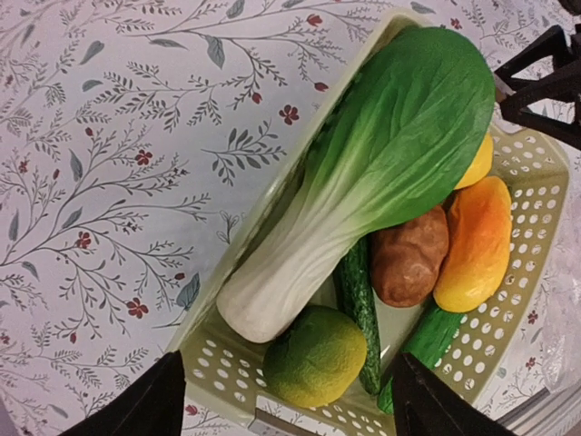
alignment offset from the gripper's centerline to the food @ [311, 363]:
Right by 1.4 cm, down by 6.6 cm.
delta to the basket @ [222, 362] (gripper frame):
Left by 4.5 cm, down by 8.9 cm, forward by 6.8 cm.
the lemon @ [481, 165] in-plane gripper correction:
Right by 14.8 cm, up by 3.2 cm.
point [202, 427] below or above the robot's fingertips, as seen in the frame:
Below.
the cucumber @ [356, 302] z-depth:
21.9 cm.
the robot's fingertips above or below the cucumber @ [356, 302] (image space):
Below.
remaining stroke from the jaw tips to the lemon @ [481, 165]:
13.9 cm.
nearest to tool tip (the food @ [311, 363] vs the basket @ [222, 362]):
The food.
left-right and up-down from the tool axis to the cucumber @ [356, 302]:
Right by 5.0 cm, down by 6.6 cm.
